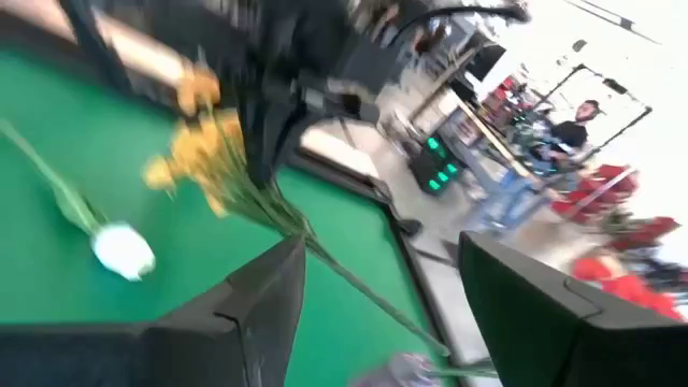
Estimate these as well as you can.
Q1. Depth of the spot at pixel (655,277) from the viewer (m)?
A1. 2.47 m

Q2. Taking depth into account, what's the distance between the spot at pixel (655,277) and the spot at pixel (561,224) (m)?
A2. 1.56 m

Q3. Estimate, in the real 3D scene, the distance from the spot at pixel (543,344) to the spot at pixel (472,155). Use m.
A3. 3.81 m

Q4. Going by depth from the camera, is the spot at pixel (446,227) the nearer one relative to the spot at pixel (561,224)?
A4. yep

